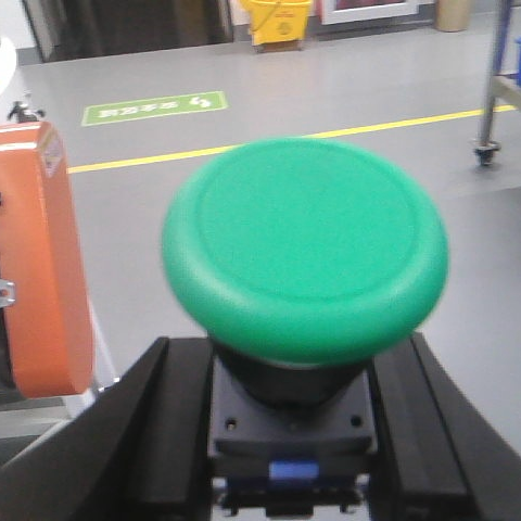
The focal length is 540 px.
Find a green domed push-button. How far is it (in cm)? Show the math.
Pixel: (305, 249)
Opposite edges: (163, 251), (446, 251)
Size in pixels = 446 - 163 = 283 px
True size: about 4.1 cm
Distance = focal length * true size / size in pixels = 540 * 4.1 / 283 = 7.8 cm
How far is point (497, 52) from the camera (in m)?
1.936
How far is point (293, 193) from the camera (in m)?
0.085
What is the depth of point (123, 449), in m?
0.081
